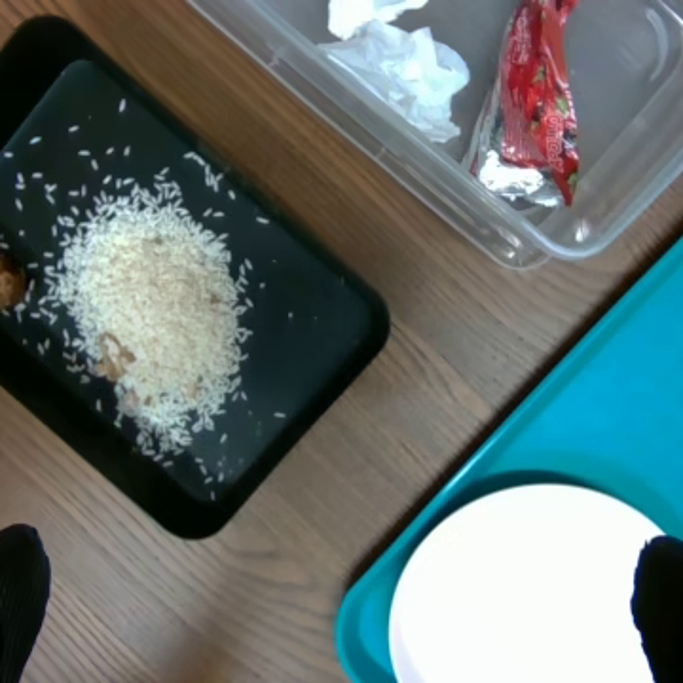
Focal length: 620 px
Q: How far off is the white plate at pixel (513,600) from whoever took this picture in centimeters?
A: ~38.8 centimetres
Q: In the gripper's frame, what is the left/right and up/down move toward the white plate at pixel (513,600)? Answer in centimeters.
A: 10.7 centimetres right, 24.4 centimetres down
